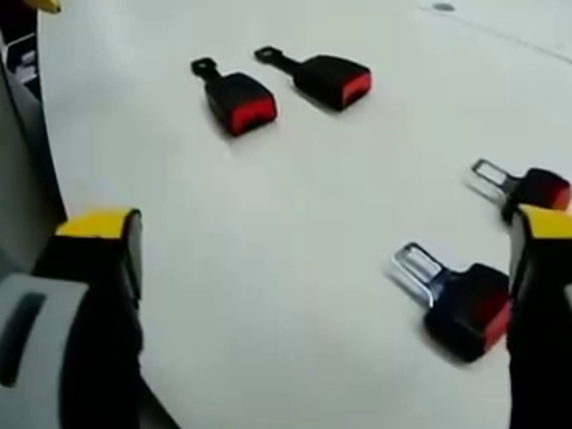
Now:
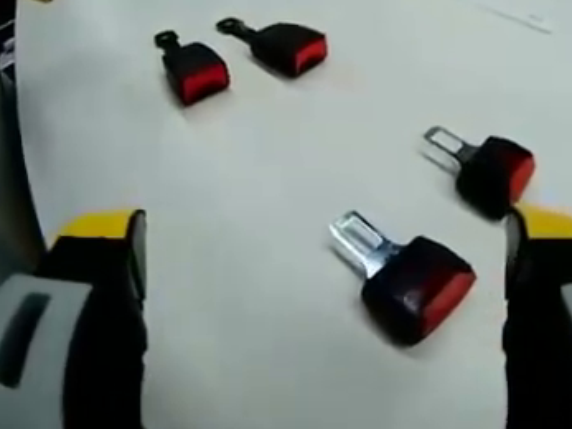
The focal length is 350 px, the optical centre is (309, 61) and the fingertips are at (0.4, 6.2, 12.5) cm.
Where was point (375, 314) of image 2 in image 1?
[437, 336]
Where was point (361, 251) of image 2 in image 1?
[422, 280]
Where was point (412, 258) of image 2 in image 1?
[470, 283]
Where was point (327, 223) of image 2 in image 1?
[387, 255]
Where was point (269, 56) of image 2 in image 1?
[314, 89]
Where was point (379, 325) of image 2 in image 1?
[443, 346]
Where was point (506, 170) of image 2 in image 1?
[547, 200]
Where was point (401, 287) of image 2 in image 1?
[461, 311]
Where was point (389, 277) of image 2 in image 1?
[449, 302]
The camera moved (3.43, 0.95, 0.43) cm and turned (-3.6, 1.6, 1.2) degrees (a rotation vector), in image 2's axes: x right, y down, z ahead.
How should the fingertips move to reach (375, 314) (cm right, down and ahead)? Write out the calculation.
Match in image 1: (437, 336)
Lens distortion: too large to triangulate
Depth by eye ~ 14.3 cm
Right of the camera ~ 3.4 cm
Down from the camera ~ 13.0 cm
Offset = (right, down, depth) - fingertips = (3.4, 13.0, 14.3) - (0.4, 6.2, 12.5) = (3.0, 6.8, 1.8) cm
Would closing now pinch that exact spot? no
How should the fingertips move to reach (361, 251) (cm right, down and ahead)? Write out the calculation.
Match in image 1: (422, 280)
Lens distortion: too large to triangulate
Depth by eye ~ 17.4 cm
Right of the camera ~ 3.0 cm
Down from the camera ~ 10.7 cm
Offset = (right, down, depth) - fingertips = (3.0, 10.7, 17.4) - (0.4, 6.2, 12.5) = (2.6, 4.5, 4.9) cm
Would closing now pinch that exact spot? no
